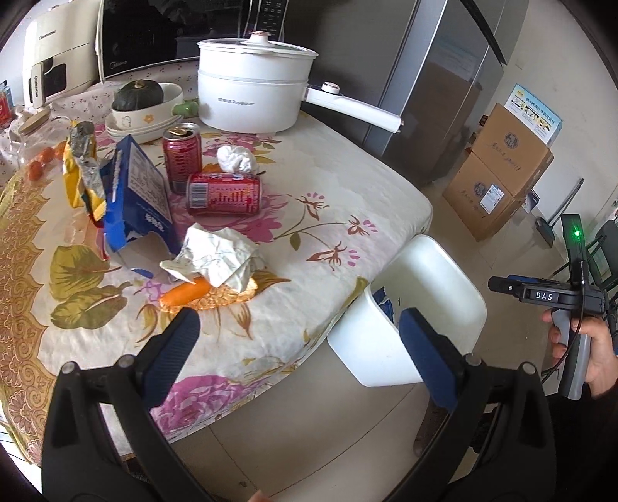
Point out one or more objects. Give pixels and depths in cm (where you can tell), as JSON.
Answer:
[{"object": "white paper ball", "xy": [236, 158], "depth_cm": 25.9}, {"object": "torn blue box", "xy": [135, 205], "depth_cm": 17.8}, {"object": "tabletop", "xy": [348, 209], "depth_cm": 33.6}, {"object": "upright red can", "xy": [182, 158], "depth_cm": 24.6}, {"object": "yellow snack bag", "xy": [81, 166]}]

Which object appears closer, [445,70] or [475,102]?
[445,70]

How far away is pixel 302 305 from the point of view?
0.230 metres

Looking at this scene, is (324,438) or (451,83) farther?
(451,83)

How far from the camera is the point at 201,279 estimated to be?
199 millimetres

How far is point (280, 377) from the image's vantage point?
1.026ft

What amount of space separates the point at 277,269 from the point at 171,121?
336 mm

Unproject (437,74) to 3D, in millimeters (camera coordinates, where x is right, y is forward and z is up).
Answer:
(345, 403, 420)

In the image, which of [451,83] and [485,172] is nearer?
[451,83]

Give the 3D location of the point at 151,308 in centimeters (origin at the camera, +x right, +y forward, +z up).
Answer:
(-14.3, 19.3, -6.4)

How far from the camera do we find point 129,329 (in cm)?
17.3

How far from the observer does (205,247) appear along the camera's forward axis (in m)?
0.186

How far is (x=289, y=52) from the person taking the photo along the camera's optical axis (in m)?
0.286

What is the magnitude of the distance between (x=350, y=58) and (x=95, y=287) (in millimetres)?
735

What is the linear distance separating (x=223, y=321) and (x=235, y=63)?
1.203 ft

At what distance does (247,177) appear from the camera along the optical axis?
25.6 centimetres

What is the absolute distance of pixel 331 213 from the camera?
0.322m

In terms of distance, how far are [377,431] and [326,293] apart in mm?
440
